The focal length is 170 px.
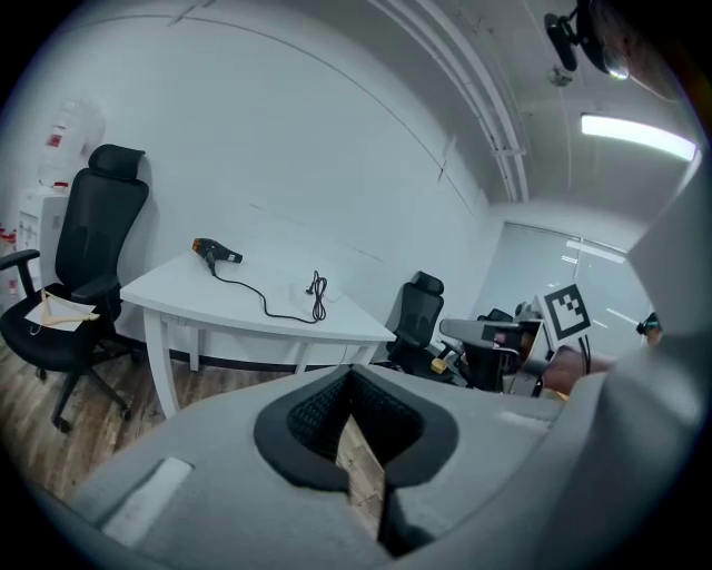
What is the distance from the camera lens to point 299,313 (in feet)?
1.789

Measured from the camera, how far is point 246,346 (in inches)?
37.91

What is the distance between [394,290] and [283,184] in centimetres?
118.5

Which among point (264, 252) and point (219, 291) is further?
point (264, 252)

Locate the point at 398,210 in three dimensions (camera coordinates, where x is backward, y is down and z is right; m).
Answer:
(-1.254, -0.580, 0.343)

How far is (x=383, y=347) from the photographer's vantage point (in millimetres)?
1666

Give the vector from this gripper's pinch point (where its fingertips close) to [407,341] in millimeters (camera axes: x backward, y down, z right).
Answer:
(-1073, 375, 379)

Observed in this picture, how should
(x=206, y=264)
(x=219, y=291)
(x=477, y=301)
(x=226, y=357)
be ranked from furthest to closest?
1. (x=477, y=301)
2. (x=226, y=357)
3. (x=206, y=264)
4. (x=219, y=291)

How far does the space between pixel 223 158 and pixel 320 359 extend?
4.820 ft

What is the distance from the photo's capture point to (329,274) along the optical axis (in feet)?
3.658

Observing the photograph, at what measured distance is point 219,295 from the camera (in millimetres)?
408

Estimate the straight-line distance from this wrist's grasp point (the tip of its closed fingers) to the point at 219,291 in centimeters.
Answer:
52.7

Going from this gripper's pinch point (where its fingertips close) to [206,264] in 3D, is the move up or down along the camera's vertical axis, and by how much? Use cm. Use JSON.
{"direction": "up", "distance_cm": 13.2}

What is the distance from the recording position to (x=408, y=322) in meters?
1.526

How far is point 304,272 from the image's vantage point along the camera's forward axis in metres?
1.018

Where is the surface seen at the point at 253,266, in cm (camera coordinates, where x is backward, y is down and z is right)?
(-79.7, -8.9, -53.6)

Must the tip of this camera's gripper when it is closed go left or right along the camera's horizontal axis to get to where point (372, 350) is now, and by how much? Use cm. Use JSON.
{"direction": "right", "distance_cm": 6.5}

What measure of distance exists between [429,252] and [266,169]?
5.046 ft

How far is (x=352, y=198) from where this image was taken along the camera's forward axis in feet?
3.367

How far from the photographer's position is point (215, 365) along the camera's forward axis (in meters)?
0.861

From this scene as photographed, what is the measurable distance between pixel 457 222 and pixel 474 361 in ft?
6.691

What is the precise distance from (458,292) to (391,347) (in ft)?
4.935

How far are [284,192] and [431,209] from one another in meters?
1.290

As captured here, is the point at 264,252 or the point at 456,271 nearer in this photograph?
the point at 264,252

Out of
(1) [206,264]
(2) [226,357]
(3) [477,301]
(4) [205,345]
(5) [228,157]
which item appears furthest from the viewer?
(3) [477,301]

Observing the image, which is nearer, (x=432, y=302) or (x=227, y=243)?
(x=227, y=243)

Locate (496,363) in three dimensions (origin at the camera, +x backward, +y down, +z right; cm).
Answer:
(-18.0, 11.1, 19.6)
